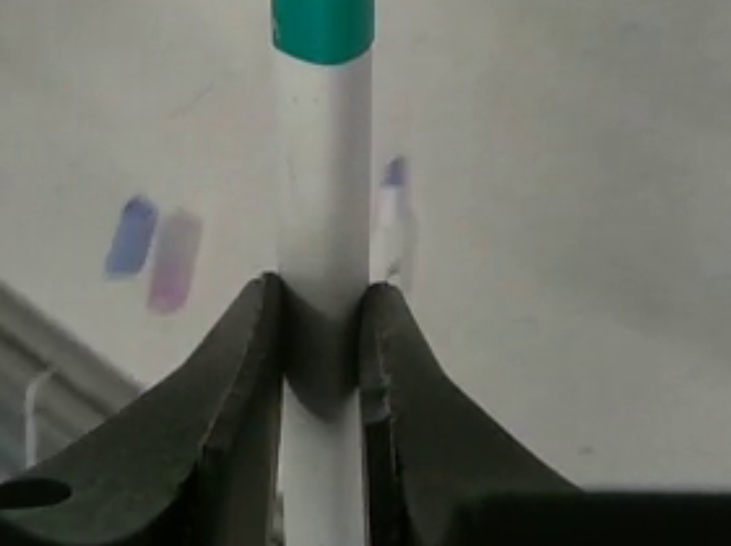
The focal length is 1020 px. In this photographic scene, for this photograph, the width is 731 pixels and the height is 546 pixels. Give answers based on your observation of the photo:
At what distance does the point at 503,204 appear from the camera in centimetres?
28.5

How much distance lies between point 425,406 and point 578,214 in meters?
0.19

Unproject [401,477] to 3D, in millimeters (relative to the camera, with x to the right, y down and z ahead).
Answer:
(3, 16, 81)

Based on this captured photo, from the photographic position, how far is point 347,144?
125 millimetres

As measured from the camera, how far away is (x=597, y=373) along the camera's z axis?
0.962 feet

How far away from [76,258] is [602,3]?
0.25 m

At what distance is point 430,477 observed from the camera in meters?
0.08

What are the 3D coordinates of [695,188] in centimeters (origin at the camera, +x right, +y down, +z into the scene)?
(8.2, -2.1, 25.2)

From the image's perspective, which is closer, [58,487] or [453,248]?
[58,487]

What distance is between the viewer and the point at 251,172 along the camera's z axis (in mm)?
335

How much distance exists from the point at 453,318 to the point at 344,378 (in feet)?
0.58

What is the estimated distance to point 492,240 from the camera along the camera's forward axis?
11.53 inches

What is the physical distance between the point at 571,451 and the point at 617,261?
68 mm

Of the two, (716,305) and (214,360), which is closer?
(214,360)

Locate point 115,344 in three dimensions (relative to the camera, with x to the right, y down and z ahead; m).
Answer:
(-0.102, 0.029, 0.419)

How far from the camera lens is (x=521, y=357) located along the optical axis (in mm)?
305

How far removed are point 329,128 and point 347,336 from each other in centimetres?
3.0

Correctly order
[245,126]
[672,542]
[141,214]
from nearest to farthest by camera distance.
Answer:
1. [672,542]
2. [245,126]
3. [141,214]

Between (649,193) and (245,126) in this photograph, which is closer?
(649,193)

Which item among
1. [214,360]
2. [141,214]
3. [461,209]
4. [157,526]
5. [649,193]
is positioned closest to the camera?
[157,526]

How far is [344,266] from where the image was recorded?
13.3 cm

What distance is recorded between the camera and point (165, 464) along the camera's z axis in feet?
0.27
